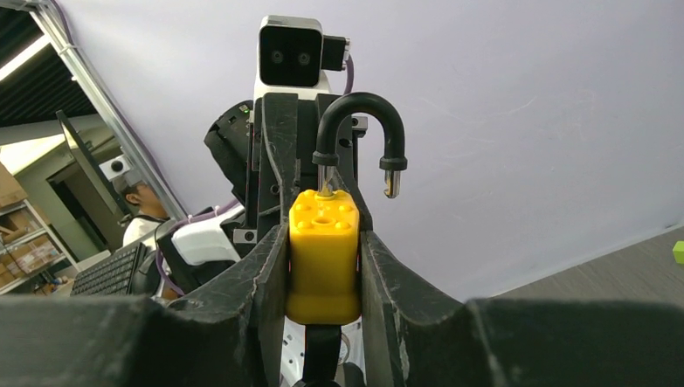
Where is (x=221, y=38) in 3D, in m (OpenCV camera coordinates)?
(-0.229, -0.295, 0.709)

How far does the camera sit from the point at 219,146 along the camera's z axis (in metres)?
0.323

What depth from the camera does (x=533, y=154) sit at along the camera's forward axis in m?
0.716

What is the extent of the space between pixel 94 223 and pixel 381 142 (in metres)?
4.493

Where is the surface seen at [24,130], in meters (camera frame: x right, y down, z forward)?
(-3.452, -0.683, 3.974)

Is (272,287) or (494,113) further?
(494,113)

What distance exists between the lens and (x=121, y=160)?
0.779 meters

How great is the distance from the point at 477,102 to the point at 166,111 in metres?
0.614

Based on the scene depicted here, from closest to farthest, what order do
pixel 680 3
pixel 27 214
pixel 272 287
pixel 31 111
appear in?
1. pixel 272 287
2. pixel 680 3
3. pixel 27 214
4. pixel 31 111

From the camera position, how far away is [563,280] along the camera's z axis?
0.677 metres

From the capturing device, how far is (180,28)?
71.0cm

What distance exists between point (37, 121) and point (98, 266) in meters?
4.413

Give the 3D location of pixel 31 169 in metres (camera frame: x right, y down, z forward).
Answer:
(-3.299, -0.251, 3.897)

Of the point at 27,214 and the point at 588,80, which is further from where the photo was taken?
the point at 27,214

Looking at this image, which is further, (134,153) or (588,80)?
(134,153)

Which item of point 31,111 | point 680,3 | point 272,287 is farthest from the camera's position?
point 31,111

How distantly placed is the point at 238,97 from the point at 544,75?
1.866 feet

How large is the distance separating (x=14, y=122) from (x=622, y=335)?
17.677 ft

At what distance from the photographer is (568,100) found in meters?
0.680

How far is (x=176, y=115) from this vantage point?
767 mm

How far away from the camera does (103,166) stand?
751 mm

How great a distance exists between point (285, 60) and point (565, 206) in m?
0.688

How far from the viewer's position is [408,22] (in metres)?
0.668
